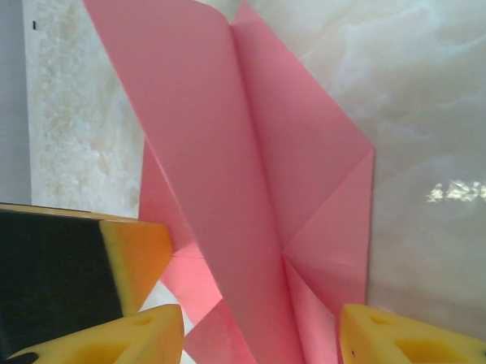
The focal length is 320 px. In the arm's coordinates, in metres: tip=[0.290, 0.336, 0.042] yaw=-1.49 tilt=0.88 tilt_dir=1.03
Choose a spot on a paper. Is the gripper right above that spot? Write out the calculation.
Paper: at (257, 168)
Going straight down, the gripper lands at: (325, 295)
Error right in the picture ≈ -0.026 m
Error up in the picture ≈ 0.047 m
Picture right, in the arm's axes = (cos(yaw), sin(yaw)) = (cos(-1.49), sin(-1.49)) = (0.081, -0.997)
Picture up, in the arm's axes = (-sin(yaw), cos(yaw)) = (0.997, 0.081)
Move = error right × picture right + error up × picture up = -0.026 × (0.081, -0.997) + 0.047 × (0.997, 0.081) = (0.045, 0.030) m
Target = tip + move = (0.290, 0.336) + (0.045, 0.030) = (0.335, 0.366) m
Length of the move = √(0.045² + 0.030²) = 0.054 m
Lined up (within 0.02 m)? 0.054 ≥ 0.02, so no
